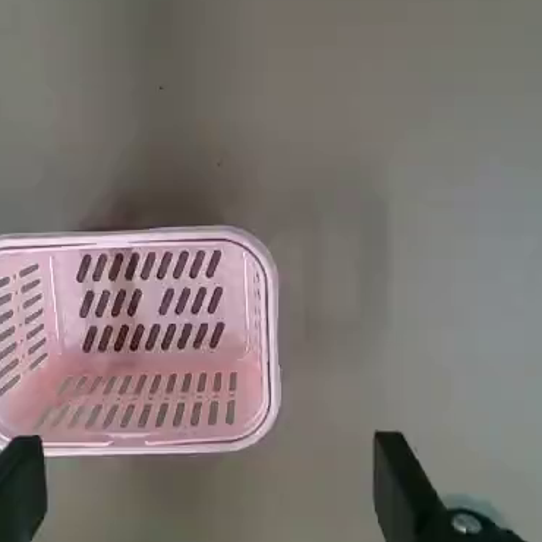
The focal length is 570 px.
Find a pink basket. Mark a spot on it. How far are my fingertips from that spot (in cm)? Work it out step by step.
Where the fingertips would meet: at (213, 437), depth ≈ 15.6 cm
Pink basket: at (123, 342), depth ≈ 64.5 cm
Forward = object depth - fingertip depth = 64.5 - 15.6 = 48.9 cm
Right of the fingertips ≈ -12.9 cm
Down from the fingertips ≈ 6.3 cm
Straight-line distance = sqrt(forward^2 + right^2 + down^2) = sqrt(48.9^2 + (-12.9)^2 + 6.3^2) = 51.0 cm
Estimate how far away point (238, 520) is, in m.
0.67
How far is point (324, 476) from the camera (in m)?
0.66
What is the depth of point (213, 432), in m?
0.50
